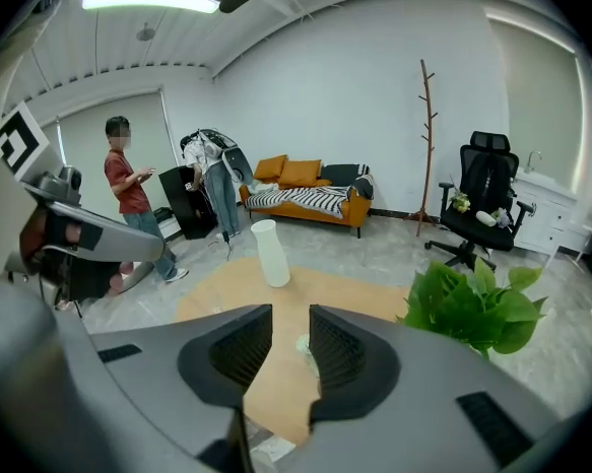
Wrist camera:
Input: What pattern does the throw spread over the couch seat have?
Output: It has black and white stripes, like a zebra.
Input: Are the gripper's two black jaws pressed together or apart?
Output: They are apart, with a gap between them.
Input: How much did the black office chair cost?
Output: The photo can't tell me that.
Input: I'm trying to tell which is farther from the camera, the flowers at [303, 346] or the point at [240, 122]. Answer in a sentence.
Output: Of the flowers at [303, 346] and the point at [240, 122], the one sitting further away is the point at [240, 122].
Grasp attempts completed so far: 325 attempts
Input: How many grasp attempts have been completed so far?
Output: 325 grasp attempts have been completed so far.
